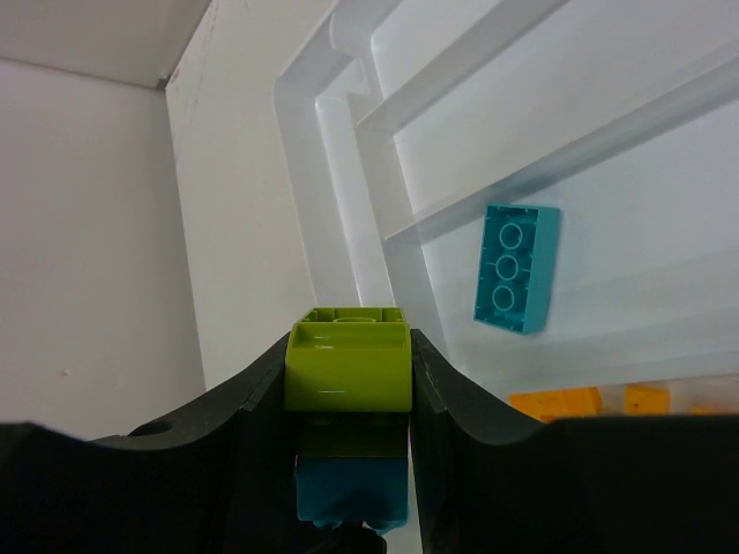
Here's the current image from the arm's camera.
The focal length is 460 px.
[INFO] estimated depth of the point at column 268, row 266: 48.7 centimetres
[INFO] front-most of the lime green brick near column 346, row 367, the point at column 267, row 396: The point at column 267, row 396
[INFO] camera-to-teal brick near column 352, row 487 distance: 12.5 centimetres
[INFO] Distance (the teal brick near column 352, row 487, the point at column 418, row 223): 17.1 centimetres
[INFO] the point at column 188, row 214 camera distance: 67.0 centimetres
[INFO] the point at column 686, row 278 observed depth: 19.0 centimetres
